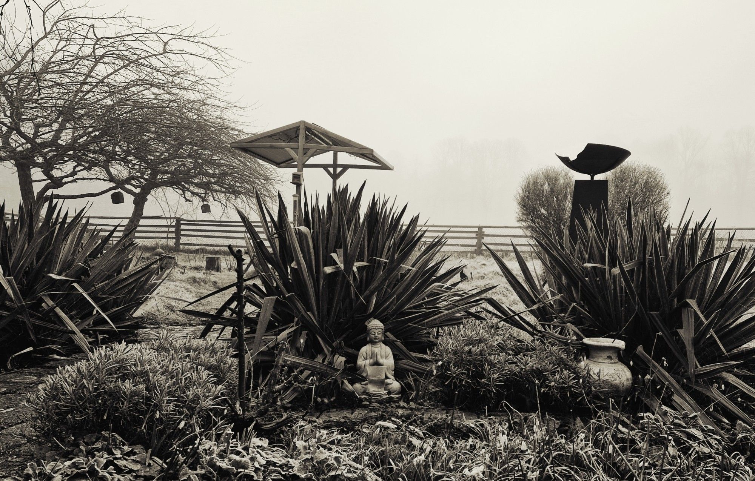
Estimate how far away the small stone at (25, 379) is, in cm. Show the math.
Edge pixels: (11, 379), (37, 379)
Real span ~ 17.2 cm
Span in the image = 37 - 11 = 26 px
Focal length ~ 560 px
Distance from the camera = focal length * real span / span in the image = 560 * 17.2 / 26 = 370.5 cm
